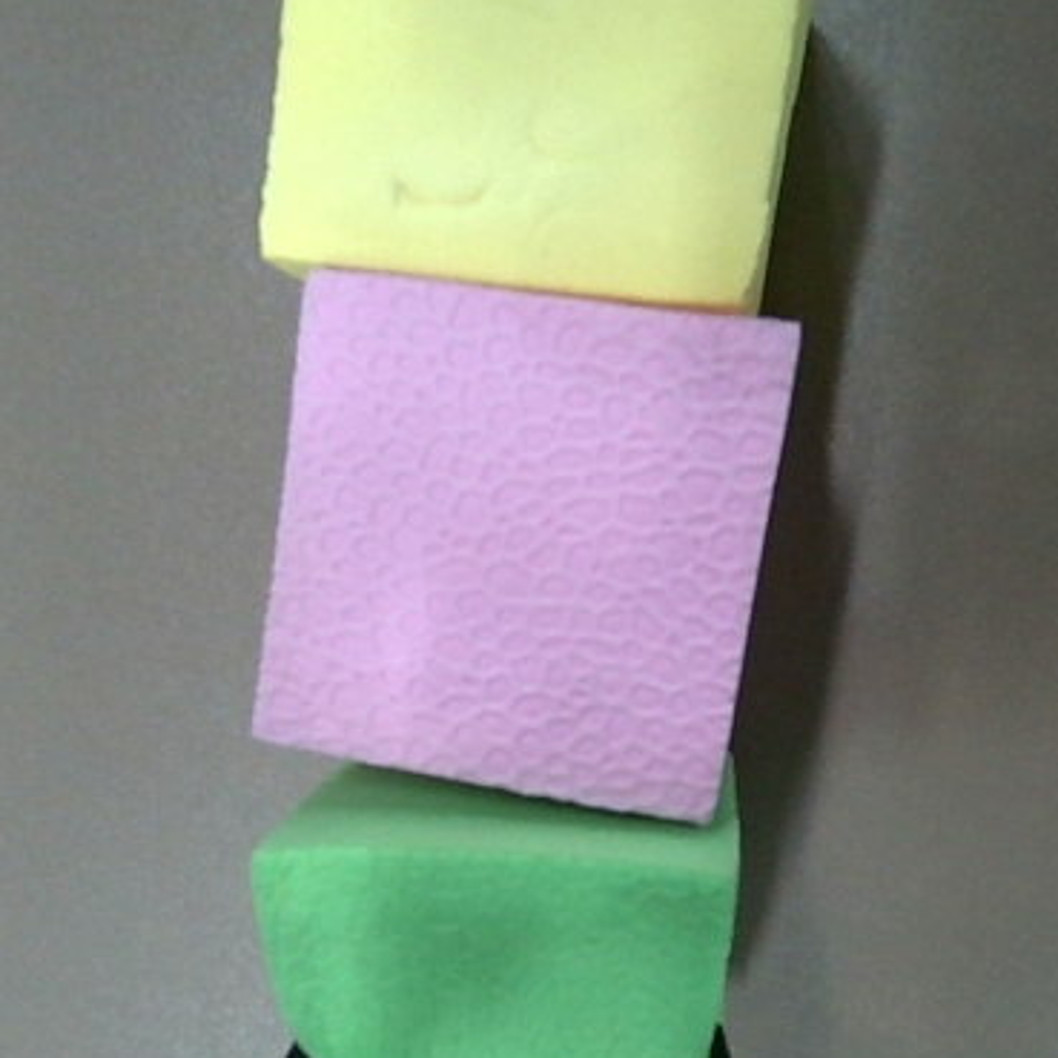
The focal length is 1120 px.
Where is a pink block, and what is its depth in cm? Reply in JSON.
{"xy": [526, 503], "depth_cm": 13.6}
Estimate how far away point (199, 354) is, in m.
0.196
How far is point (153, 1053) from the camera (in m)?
0.217
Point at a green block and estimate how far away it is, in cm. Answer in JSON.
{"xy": [500, 961], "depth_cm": 13.4}
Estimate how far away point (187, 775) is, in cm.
20.8
